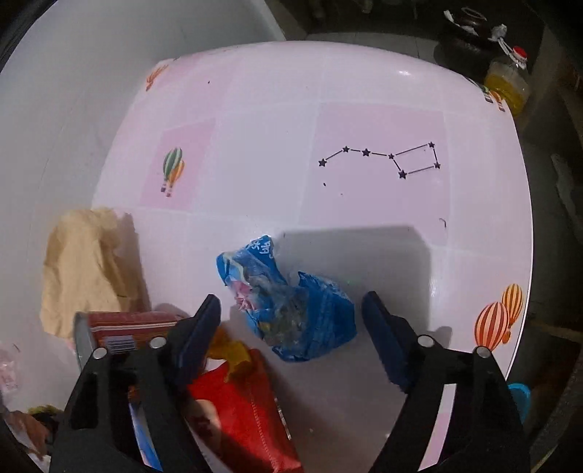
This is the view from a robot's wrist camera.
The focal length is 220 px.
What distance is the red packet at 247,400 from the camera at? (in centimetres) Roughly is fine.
11 centimetres
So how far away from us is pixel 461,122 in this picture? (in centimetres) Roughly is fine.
11 centimetres
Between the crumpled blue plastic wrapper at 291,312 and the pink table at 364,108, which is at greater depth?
the pink table
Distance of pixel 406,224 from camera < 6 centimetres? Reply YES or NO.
NO
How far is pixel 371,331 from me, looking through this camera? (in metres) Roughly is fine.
0.10 metres
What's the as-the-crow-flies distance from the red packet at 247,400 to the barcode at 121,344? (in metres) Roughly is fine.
0.09 metres
